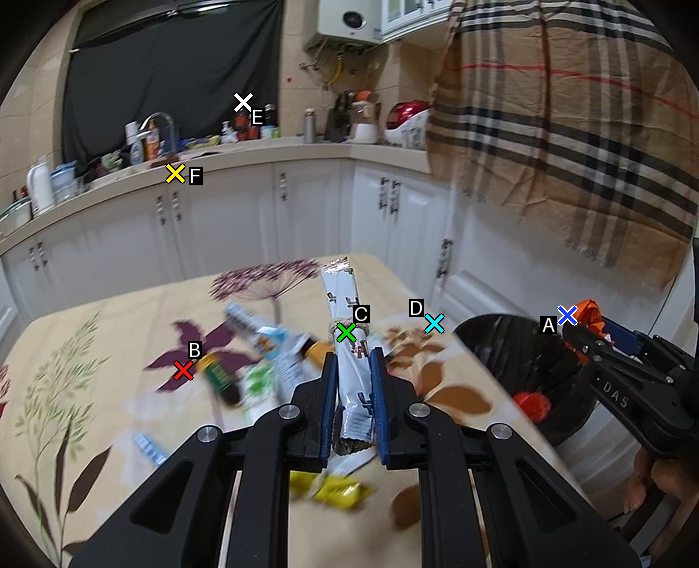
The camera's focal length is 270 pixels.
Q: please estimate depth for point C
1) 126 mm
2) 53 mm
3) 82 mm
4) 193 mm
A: 1) 126 mm
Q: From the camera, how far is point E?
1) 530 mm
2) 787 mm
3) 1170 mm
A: 3) 1170 mm
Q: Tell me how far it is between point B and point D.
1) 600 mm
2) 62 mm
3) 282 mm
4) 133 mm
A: 3) 282 mm
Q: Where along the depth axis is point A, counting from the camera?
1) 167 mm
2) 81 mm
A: 1) 167 mm
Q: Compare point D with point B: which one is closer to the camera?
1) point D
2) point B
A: 2) point B
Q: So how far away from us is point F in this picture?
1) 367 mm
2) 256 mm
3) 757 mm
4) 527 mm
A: 3) 757 mm
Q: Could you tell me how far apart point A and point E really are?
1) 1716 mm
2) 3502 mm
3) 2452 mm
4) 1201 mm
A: 1) 1716 mm
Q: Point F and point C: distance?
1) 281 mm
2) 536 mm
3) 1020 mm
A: 3) 1020 mm
